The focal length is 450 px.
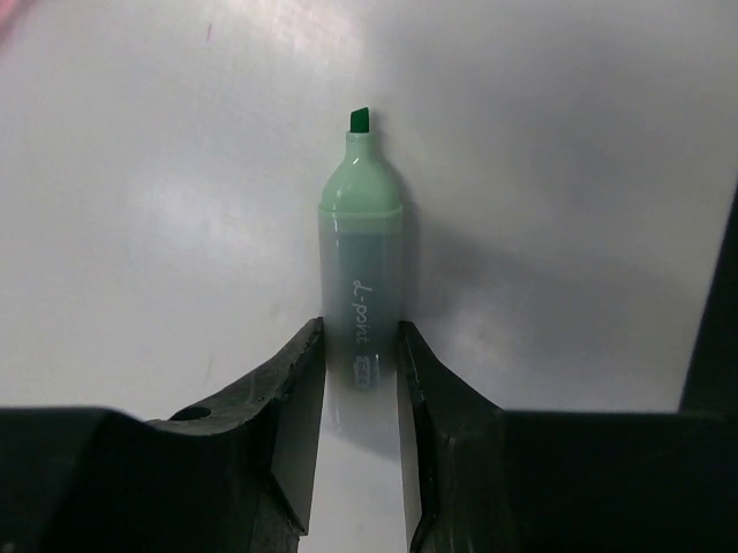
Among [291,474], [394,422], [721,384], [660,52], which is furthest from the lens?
[394,422]

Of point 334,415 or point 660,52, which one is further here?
point 334,415

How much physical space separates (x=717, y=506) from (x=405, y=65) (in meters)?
0.114

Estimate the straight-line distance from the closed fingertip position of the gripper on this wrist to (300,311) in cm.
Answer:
2.1

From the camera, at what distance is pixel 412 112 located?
123 mm

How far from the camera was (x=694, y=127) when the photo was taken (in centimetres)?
12.0

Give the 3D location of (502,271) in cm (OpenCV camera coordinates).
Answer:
(3.8, -0.1, 14.0)

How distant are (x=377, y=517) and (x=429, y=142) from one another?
15.6 cm

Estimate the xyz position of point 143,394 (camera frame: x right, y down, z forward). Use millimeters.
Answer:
(-90, 46, 171)

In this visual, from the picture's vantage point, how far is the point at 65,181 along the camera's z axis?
13.8 centimetres

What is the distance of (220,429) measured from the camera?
0.061m

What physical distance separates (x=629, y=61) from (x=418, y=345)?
0.091 meters

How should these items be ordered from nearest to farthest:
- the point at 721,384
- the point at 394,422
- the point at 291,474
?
the point at 291,474, the point at 721,384, the point at 394,422

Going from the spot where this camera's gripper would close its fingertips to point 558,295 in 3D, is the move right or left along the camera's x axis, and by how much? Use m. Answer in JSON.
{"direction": "right", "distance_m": 0.063}

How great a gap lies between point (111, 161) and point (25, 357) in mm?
90

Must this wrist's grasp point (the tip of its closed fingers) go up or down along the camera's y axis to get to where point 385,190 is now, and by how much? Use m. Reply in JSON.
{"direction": "up", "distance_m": 0.042}

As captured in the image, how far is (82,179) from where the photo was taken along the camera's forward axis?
0.449ft

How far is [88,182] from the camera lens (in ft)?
0.450

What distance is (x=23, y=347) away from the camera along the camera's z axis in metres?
0.166

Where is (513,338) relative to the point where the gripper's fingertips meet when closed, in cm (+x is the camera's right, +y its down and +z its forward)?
(5.1, 0.2, 0.1)

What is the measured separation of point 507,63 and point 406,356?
7.9 cm

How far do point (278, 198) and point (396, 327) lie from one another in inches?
2.10

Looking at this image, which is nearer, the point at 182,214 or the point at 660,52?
the point at 660,52

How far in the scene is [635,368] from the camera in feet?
0.498

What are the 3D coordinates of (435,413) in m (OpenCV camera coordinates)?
(0.009, 0.023, 0.075)

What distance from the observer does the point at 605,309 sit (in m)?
0.144
